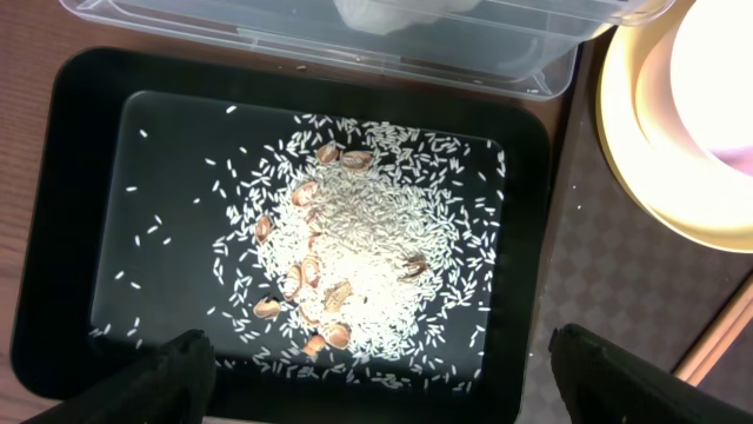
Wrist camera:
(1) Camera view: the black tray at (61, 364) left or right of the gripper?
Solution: left
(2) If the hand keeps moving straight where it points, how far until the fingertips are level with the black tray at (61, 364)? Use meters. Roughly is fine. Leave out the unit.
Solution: 0.08
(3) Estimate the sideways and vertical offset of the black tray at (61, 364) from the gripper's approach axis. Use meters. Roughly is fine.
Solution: 0.18 to the left, then 0.10 down
